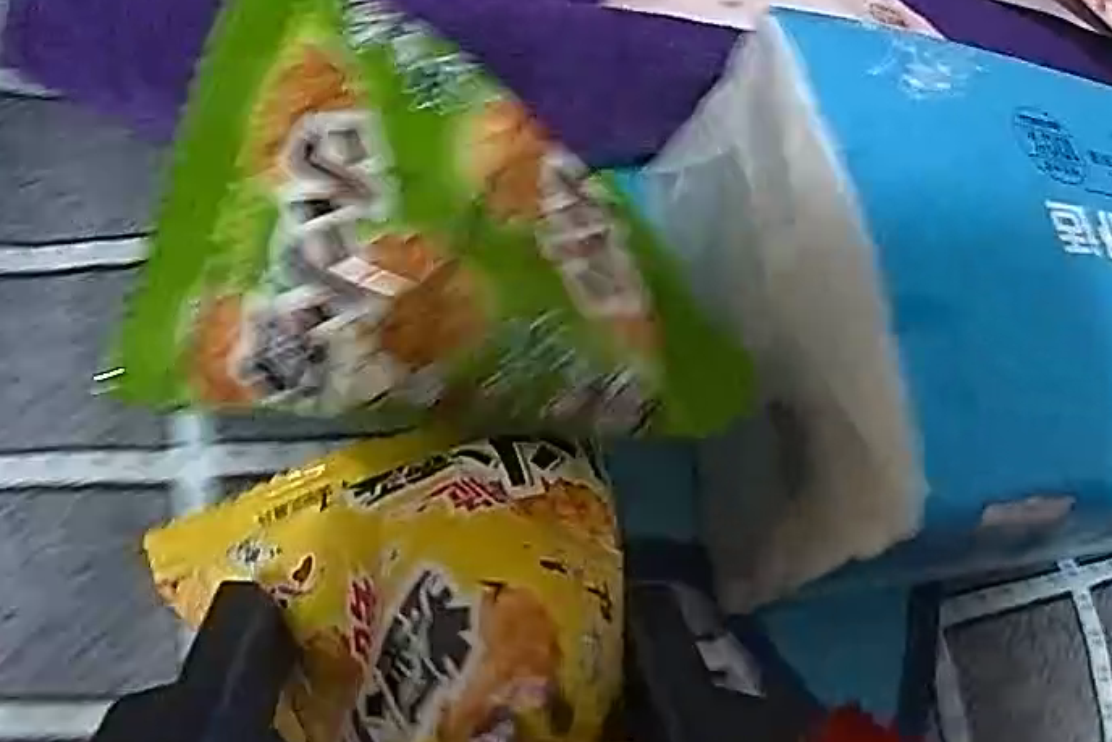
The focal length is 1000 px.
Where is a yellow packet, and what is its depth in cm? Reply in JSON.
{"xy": [461, 660], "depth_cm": 9.9}
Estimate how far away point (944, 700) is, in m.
0.156
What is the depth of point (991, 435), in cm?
11.6
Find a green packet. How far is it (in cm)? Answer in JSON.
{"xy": [412, 223], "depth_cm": 12.7}
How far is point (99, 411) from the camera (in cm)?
15.1
